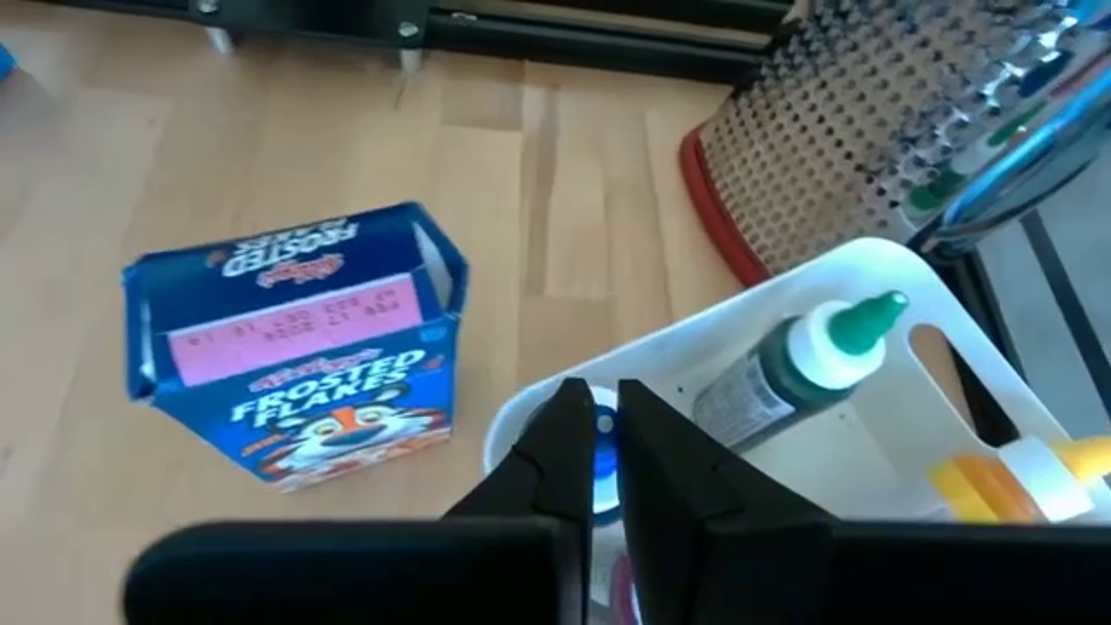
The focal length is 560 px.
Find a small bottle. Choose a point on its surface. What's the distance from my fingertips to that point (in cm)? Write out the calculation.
Where the fingertips would meet: at (606, 405), depth ≈ 10.9 cm
Small bottle: at (816, 356), depth ≈ 18.7 cm
Forward = object depth - fingertip depth = 18.7 - 10.9 = 7.8 cm
Right of the fingertips ≈ 7.8 cm
Down from the fingertips ≈ -0.3 cm
Distance = sqrt(forward^2 + right^2 + down^2) = sqrt(7.8^2 + 7.8^2 + (-0.3)^2) = 11.0 cm
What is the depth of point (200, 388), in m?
0.130
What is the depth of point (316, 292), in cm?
13.4
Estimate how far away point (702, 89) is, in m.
0.370
